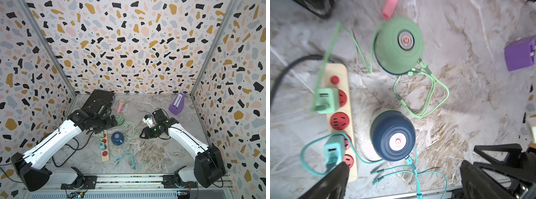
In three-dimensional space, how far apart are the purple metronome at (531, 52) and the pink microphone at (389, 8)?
490 millimetres
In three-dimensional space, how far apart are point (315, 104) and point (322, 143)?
123 millimetres
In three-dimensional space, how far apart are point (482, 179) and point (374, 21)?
321 millimetres
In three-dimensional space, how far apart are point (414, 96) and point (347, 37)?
208 millimetres
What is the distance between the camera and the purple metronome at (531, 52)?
384 millimetres
